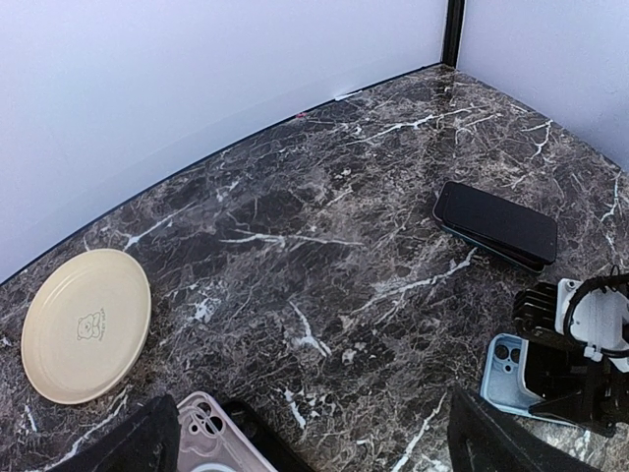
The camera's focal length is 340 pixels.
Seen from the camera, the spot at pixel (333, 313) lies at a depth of 332 millimeters.
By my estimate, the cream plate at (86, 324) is 335 millimeters from the camera.
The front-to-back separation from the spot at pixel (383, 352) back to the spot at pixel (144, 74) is 95 millimeters.
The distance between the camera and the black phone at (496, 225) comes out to 346 millimeters.
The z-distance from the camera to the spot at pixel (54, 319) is 338 millimeters.
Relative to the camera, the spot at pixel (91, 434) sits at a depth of 259 millimeters.
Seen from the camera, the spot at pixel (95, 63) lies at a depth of 343 millimeters.
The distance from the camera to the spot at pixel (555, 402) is 187 millimeters.
